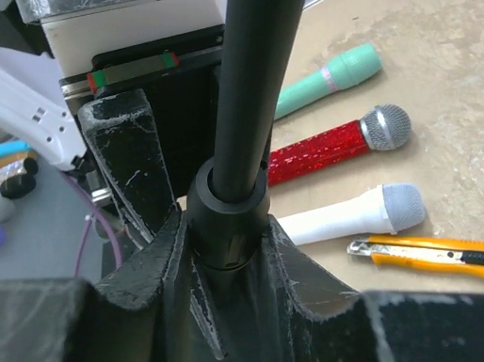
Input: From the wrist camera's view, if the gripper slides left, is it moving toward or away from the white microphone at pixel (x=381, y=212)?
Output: away from
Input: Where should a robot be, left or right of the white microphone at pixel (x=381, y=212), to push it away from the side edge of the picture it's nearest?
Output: right
